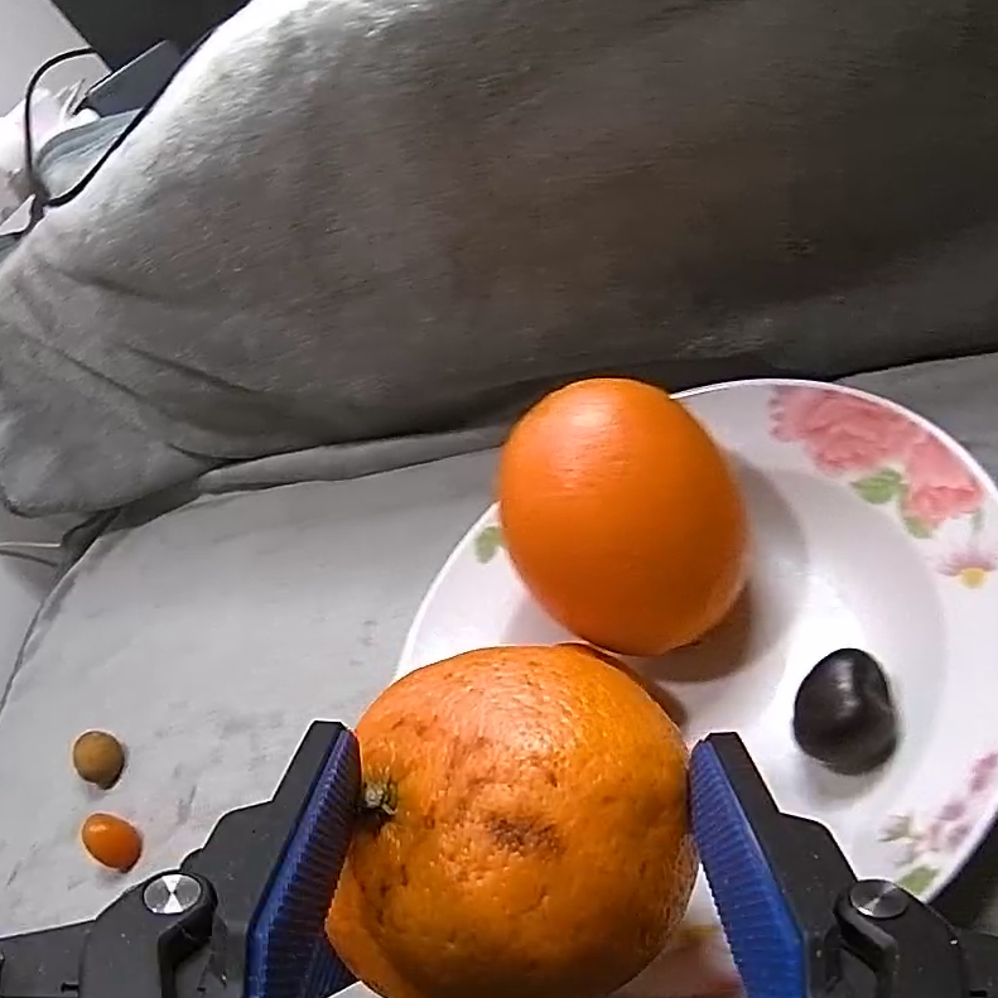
Can you estimate how wide the tangerine at [625, 524] actually is? 6.1 cm
How far into the scene is the tangerine at [625, 524], counting from the camera? 18.4 cm
